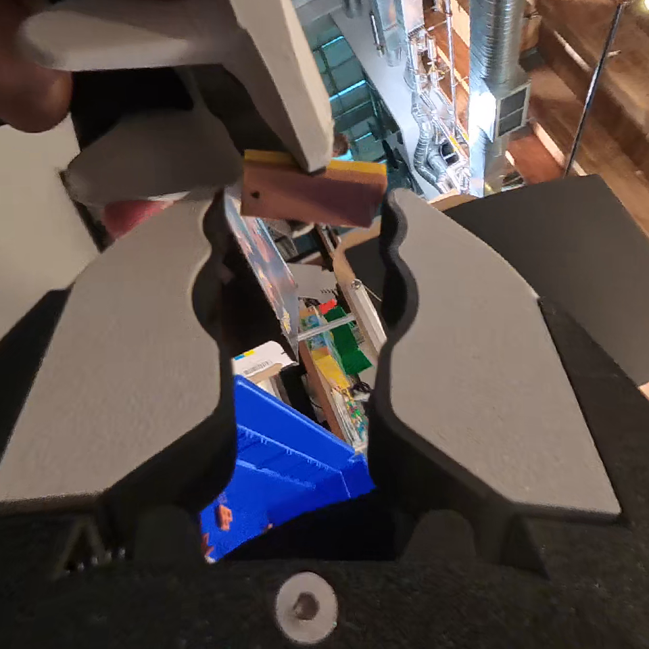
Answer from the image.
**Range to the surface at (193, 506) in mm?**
80

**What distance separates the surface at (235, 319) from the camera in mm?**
621

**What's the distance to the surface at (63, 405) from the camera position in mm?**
74

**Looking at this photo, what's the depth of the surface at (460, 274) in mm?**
99

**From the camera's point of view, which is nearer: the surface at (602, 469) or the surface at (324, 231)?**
surface at (602, 469)

